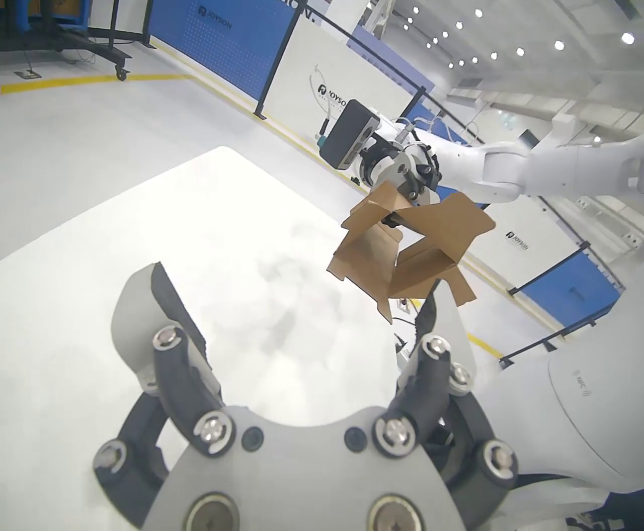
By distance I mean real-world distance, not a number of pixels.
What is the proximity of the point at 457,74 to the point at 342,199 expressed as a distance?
5130mm

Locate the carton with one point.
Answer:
(403, 247)

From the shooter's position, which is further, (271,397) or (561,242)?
(561,242)

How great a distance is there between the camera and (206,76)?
273.1 centimetres

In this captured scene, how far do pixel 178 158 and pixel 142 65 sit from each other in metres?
1.586

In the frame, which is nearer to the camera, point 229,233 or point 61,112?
point 229,233

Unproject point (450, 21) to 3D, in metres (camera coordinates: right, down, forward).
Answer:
(2.794, -4.857, 4.259)

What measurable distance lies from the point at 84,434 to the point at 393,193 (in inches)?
15.21

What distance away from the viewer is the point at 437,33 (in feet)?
14.863

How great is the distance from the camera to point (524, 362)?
0.427 metres

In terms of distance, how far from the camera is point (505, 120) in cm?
465.9

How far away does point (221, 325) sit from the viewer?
1.116ft

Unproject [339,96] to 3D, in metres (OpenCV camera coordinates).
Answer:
(0.349, -1.913, 2.593)

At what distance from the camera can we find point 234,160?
643 millimetres

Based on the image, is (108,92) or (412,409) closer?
(412,409)

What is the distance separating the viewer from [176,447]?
229 millimetres

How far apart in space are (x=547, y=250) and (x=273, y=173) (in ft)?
12.077

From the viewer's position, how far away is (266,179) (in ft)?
2.207
